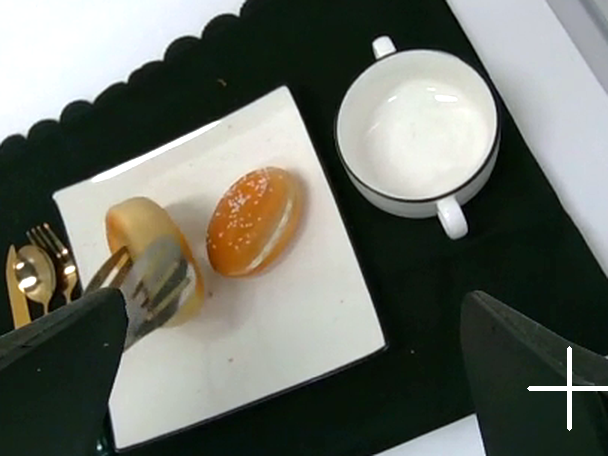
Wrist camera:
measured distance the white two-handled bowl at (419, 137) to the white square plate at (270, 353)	18.7 cm
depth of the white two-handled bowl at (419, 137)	42.0 cm
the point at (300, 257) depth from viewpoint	42.1 cm
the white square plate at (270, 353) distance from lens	41.0 cm
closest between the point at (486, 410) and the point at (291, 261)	the point at (486, 410)
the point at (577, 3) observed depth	42.3 cm
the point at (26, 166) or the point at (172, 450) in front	the point at (172, 450)
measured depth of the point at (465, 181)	36.2 cm
